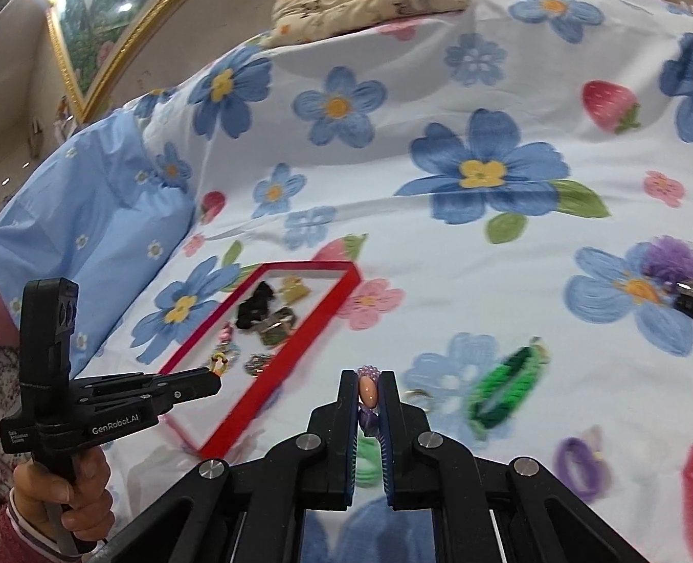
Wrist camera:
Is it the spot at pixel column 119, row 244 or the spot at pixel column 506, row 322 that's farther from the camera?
spot at pixel column 119, row 244
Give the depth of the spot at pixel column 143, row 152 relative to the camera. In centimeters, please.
80.7
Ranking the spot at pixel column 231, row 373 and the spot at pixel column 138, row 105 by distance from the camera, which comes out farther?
spot at pixel column 138, row 105
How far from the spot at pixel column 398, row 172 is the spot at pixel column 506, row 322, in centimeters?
37.3
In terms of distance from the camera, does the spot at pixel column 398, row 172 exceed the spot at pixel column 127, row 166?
No.
